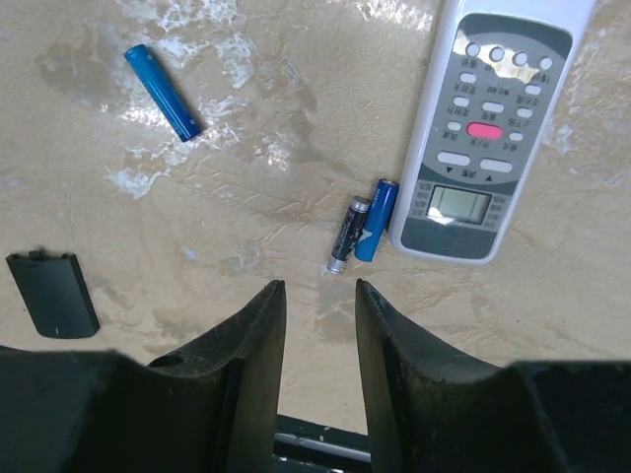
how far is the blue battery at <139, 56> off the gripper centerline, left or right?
left 0.077 m

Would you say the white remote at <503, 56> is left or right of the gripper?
right

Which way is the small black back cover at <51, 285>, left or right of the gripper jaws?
left

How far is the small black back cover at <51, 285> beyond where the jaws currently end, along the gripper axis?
approx. 0.040 m

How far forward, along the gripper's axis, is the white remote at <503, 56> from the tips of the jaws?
approx. 0.069 m

